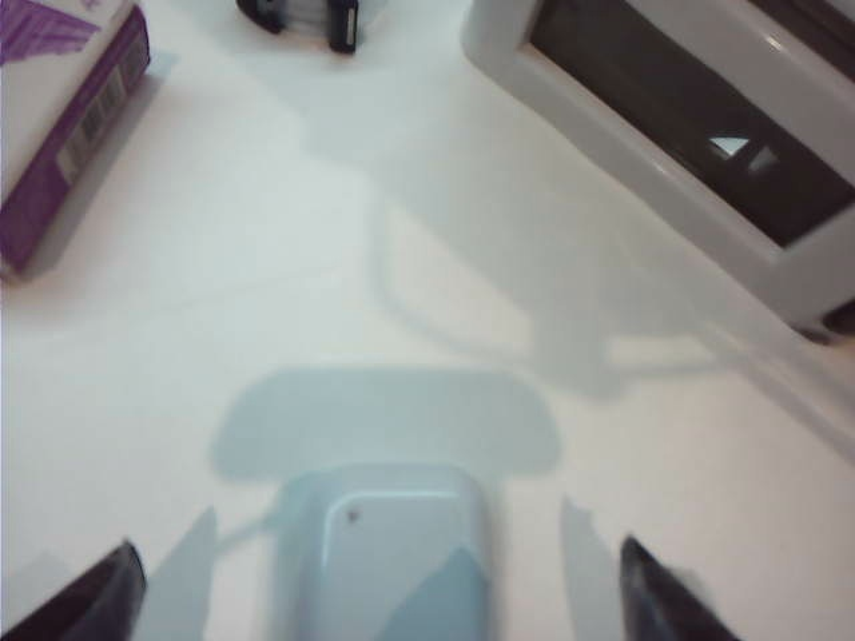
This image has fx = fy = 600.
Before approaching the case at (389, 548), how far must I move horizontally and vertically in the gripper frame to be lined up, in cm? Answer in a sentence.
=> It's 0.1 centimeters left and 2.5 centimeters down in the gripper's frame.
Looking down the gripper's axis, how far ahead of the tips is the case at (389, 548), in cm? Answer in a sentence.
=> Only counting the approach direction, the case at (389, 548) is forward of the fingertip plane by 2.5 centimeters.
